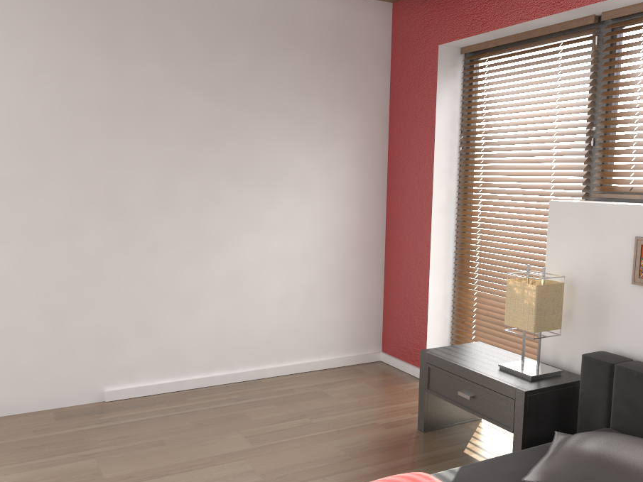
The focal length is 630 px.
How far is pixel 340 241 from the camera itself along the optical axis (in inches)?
167

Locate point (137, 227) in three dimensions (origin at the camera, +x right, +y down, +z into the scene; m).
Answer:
(-1.04, -0.08, 3.57)

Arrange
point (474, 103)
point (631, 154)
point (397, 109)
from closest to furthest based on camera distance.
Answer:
point (631, 154) < point (474, 103) < point (397, 109)

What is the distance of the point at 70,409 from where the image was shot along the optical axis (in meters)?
3.44

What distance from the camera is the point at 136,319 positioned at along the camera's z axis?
3.62 meters

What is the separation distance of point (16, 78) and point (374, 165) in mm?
2220

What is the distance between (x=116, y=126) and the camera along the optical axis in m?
3.46

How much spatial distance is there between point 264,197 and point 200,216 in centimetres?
43

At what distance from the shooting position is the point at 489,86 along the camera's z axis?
381cm

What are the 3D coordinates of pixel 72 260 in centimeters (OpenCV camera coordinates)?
(-135, 10, 342)

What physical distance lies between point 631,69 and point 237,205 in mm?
2231

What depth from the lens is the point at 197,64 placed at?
3650 millimetres

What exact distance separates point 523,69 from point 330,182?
1352 mm

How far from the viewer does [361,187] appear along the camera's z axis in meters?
4.27

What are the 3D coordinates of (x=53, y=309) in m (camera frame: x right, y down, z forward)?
(-1.45, 0.37, 3.40)

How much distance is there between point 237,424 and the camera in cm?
328

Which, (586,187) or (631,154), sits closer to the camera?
(631,154)

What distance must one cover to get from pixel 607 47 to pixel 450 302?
1779 mm

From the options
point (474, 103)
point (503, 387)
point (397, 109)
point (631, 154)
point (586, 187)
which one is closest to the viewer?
point (503, 387)

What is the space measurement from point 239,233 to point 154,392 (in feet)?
3.51

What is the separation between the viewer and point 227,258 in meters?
3.85

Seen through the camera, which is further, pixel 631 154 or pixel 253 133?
pixel 253 133

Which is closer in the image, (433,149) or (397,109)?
(433,149)
